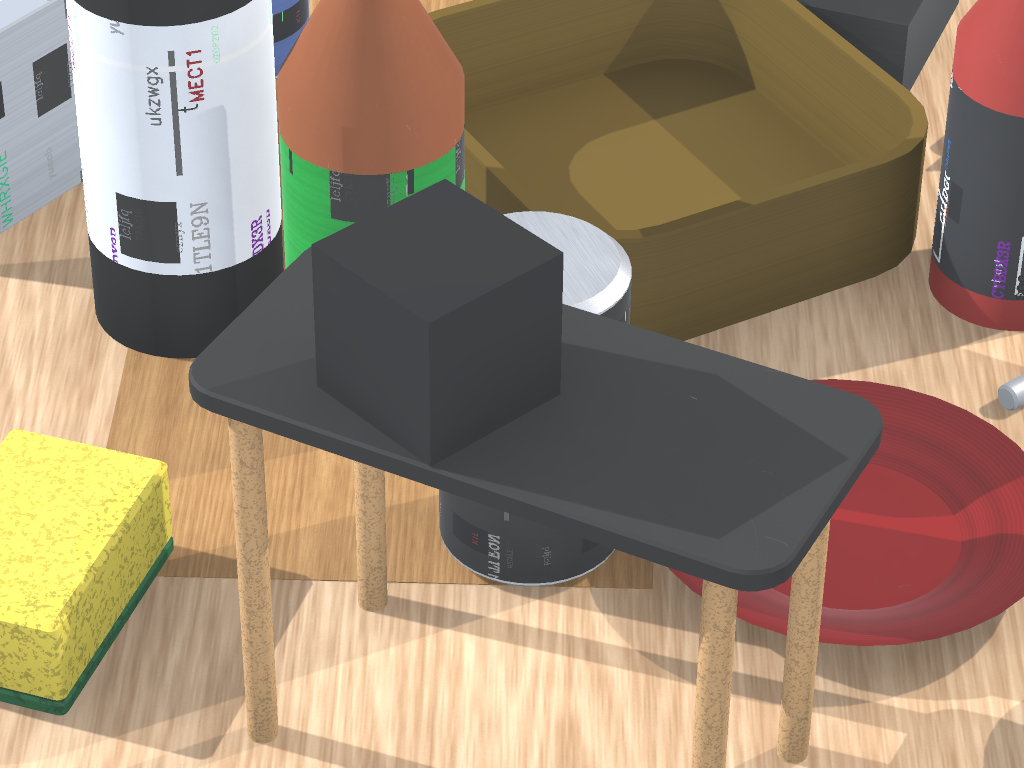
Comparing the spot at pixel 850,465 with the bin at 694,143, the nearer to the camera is the spot at pixel 850,465.
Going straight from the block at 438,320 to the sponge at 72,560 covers 0.217 metres.
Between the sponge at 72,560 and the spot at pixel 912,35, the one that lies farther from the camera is the spot at pixel 912,35.
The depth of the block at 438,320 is 0.856 metres.
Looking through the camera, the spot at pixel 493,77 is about 1.306 metres away.
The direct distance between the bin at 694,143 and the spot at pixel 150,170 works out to 0.276 metres.
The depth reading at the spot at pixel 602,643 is 1.044 metres.
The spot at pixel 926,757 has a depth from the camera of 1.001 metres.
